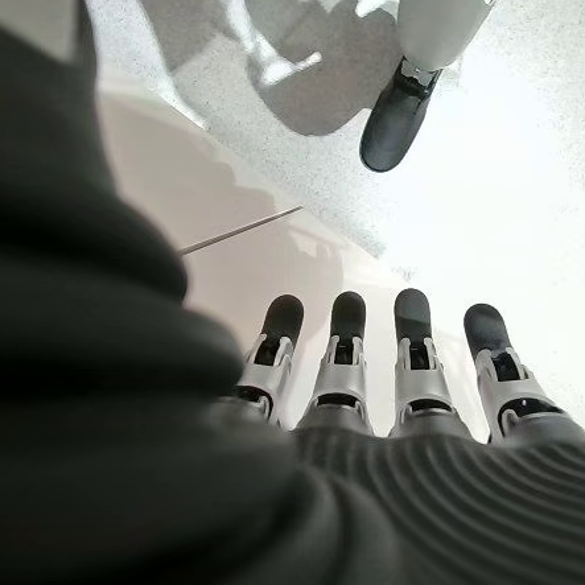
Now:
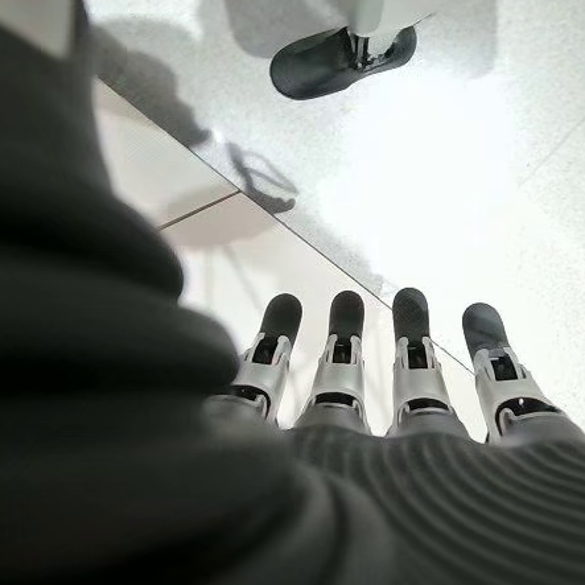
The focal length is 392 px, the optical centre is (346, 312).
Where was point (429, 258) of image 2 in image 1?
[491, 266]
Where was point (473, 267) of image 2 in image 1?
[538, 274]
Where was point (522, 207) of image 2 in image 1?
out of view
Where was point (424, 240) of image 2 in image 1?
[484, 249]
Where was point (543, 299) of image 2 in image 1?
out of view
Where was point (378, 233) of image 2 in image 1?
[436, 243]
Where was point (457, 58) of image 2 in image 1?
[511, 65]
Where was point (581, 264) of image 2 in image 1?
out of view
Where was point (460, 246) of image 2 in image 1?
[523, 252]
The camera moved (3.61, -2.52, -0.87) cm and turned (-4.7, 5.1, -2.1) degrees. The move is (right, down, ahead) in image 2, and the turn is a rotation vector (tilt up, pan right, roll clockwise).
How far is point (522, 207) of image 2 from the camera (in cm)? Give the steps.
Same point in image 1: out of view, so can't triangulate
Depth by eye ~ 56.1 cm
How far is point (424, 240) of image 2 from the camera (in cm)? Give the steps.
Same point in image 1: (484, 249)
Lens distortion: small
Without the rotation = (484, 249) rotated by (4.7, -5.1, 2.1) degrees = (450, 222)
Shift in x = 450 - 424 = 26 px
Pixels from centre = 450 - 346 = 104 px
Depth = (focal length * move right - pixels from centre * move ahead) / shift = (392 * 3.61 - 104 * (-0.87)) / 26 = (1415.12 - (-90.48)) / 26 = 1505.6 / 26 = 57.9 cm
